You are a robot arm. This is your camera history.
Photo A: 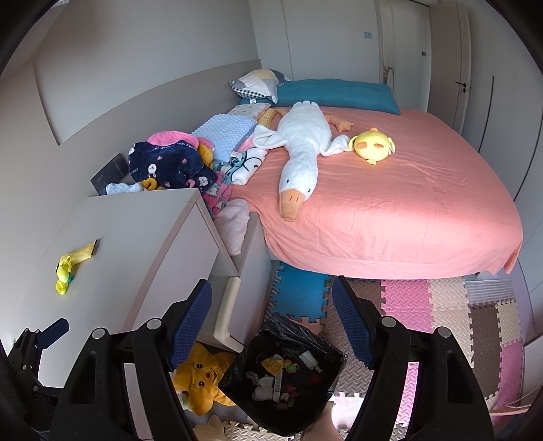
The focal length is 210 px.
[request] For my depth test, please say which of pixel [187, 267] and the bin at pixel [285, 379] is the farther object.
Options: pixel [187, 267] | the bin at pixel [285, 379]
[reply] the bin at pixel [285, 379]
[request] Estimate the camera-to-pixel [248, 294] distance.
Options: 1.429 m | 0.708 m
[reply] 0.708 m
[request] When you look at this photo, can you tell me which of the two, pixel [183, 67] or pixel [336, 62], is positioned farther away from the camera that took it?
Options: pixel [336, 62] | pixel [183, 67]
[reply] pixel [336, 62]
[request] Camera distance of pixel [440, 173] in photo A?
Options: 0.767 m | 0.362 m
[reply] 0.767 m
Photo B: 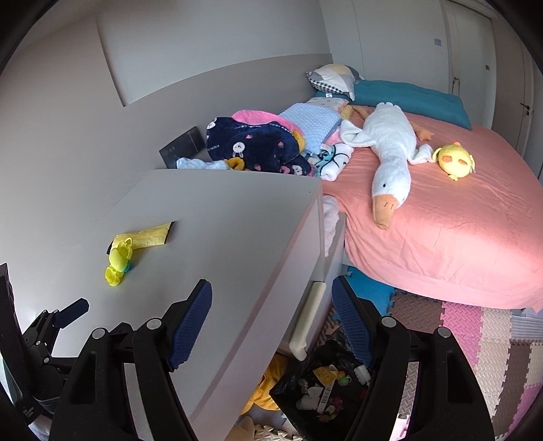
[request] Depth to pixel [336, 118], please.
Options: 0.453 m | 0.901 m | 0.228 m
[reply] 0.901 m
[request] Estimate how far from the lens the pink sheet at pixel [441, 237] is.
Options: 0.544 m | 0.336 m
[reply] 0.544 m
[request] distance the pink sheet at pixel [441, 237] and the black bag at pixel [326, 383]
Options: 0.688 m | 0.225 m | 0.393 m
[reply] 0.688 m
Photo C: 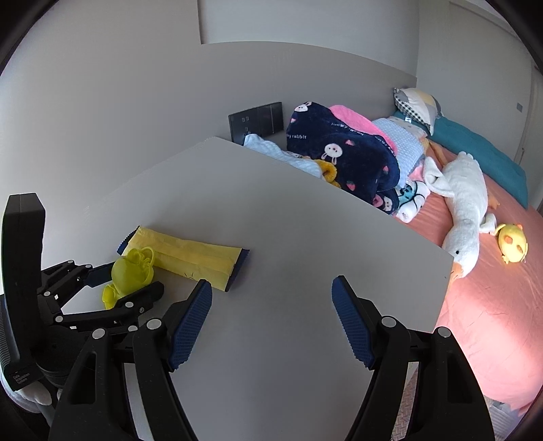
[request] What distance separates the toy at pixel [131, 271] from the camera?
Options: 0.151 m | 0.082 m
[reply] 0.151 m
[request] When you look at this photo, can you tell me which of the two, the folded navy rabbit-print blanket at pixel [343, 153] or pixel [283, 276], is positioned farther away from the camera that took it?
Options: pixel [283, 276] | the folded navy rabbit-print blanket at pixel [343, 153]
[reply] the folded navy rabbit-print blanket at pixel [343, 153]
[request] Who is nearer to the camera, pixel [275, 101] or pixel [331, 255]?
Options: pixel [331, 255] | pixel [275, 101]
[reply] pixel [331, 255]
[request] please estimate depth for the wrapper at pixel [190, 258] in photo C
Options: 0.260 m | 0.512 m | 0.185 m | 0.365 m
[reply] 0.185 m
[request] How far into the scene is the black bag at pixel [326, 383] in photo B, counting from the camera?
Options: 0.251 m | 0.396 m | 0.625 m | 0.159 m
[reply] 0.625 m
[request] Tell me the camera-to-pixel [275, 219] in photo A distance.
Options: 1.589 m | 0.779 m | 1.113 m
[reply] 0.779 m
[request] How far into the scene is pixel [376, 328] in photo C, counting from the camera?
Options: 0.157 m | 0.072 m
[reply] 0.072 m
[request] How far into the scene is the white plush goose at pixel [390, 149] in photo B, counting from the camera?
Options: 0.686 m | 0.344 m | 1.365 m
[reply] 0.686 m
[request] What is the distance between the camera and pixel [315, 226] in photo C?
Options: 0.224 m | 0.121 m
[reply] 0.224 m
